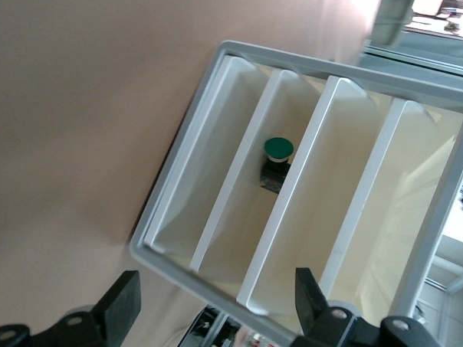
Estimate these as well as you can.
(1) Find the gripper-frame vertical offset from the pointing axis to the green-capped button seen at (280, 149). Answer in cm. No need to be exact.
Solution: up: 6 cm
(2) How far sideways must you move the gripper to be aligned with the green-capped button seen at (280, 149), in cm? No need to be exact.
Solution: right: 6 cm
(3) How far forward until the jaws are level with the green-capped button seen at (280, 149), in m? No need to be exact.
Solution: about 0.22 m
